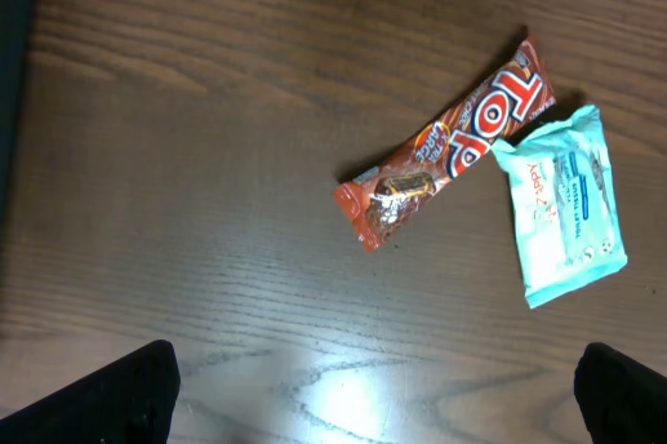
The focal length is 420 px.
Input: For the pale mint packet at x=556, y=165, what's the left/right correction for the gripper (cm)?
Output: 12.1 to the right
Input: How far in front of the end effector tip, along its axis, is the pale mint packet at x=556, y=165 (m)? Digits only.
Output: 0.195
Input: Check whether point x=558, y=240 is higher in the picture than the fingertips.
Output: yes
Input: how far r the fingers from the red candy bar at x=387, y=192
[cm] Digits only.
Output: 19.3
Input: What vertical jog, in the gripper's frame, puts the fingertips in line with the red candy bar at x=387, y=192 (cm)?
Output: 3.7 down
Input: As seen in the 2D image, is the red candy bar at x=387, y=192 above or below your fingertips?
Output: above
